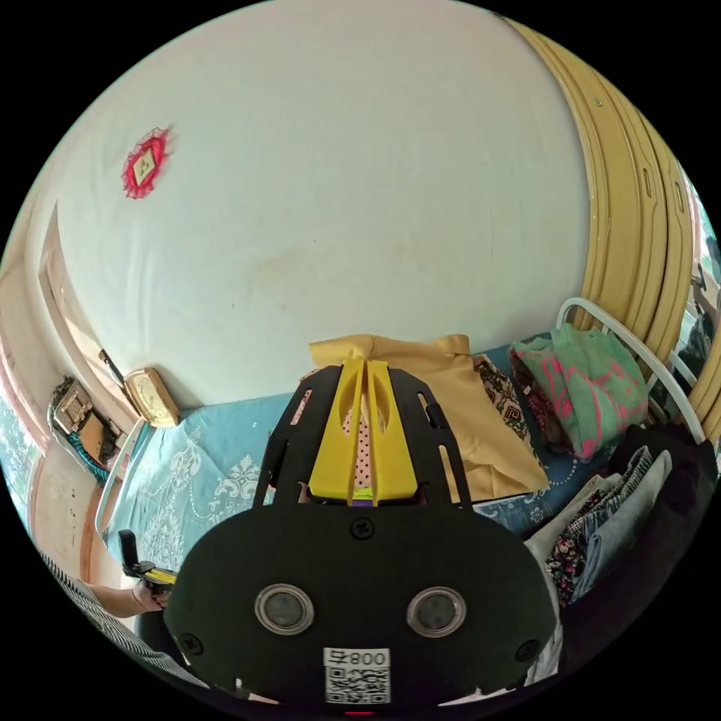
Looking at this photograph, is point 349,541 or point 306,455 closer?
point 349,541

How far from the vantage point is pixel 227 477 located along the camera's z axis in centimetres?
55.1

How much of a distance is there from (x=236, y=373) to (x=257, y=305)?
314mm

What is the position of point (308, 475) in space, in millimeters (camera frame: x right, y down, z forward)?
(-17, 36, 62)

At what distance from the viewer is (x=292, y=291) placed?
534 mm

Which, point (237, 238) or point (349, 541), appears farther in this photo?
point (237, 238)

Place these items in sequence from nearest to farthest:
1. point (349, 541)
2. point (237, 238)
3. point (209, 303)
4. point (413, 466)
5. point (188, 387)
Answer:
point (349, 541), point (413, 466), point (237, 238), point (209, 303), point (188, 387)

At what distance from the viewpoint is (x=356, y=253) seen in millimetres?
479

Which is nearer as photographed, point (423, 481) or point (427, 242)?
point (423, 481)

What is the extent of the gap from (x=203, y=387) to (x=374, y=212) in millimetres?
908

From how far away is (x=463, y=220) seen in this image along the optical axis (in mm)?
416

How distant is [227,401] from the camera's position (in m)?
0.819

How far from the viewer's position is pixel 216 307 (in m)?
0.540

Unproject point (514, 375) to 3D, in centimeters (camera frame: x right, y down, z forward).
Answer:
(46.2, 3.0, 52.4)

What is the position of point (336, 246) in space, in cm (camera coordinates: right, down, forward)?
(-5.5, -29.1, 46.7)

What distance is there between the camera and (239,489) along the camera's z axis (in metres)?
0.514

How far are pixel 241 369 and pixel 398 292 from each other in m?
0.601

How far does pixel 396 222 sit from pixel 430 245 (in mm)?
105

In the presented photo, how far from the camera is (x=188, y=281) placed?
471 mm

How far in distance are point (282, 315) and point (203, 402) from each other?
0.647 metres

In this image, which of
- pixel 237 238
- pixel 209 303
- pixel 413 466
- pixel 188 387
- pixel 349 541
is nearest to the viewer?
pixel 349 541

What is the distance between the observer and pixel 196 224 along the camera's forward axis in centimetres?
36.9

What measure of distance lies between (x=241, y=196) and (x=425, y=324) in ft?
2.019
